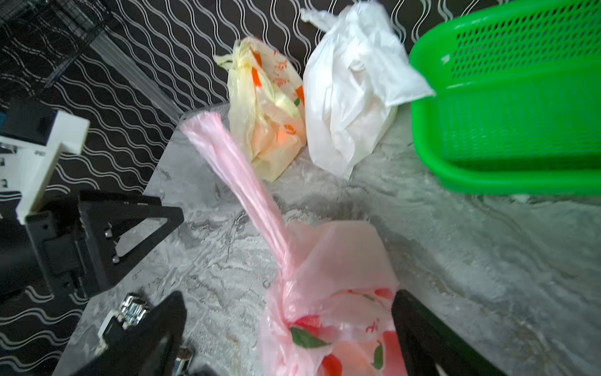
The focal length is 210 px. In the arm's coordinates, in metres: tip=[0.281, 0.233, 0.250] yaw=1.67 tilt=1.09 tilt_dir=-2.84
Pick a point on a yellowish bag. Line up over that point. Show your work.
Yellowish bag: at (266, 115)
Going straight down, the gripper lands at: (359, 324)
Gap right in the image ≈ -0.102 m
Gap up in the image ≈ 0.303 m
Image right, in the arm's axes = (cos(yaw), sin(yaw)) = (cos(1.67), sin(1.67)) = (-0.099, 0.995)
Image up, in the arm's axes = (-sin(yaw), cos(yaw)) = (-0.995, -0.099)
Move = gap right × image right + gap up × image up = -0.102 × (-0.099, 0.995) + 0.303 × (-0.995, -0.099) = (-0.291, -0.131) m
Target = tip + move = (0.281, 0.233) + (-0.291, -0.131) = (-0.010, 0.102) m
Length of the move = √((-0.291)² + (-0.131)²) = 0.319 m
Lined up before moving (within 0.02 m)? 0.319 ≥ 0.02, so no
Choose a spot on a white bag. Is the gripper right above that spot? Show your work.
White bag: at (360, 79)
Going straight down, the gripper lands at: (359, 324)
Gap right in the image ≈ 0.065 m
Gap up in the image ≈ 0.277 m
Image right, in the arm's axes = (cos(yaw), sin(yaw)) = (cos(1.67), sin(1.67)) = (-0.099, 0.995)
Image up, in the arm's axes = (-sin(yaw), cos(yaw)) = (-0.995, -0.099)
Move = gap right × image right + gap up × image up = 0.065 × (-0.099, 0.995) + 0.277 × (-0.995, -0.099) = (-0.282, 0.037) m
Target = tip + move = (0.281, 0.233) + (-0.282, 0.037) = (-0.001, 0.270) m
Length of the move = √((-0.282)² + 0.037²) = 0.284 m
Lined up (within 0.02 m)? 0.284 ≥ 0.02, so no
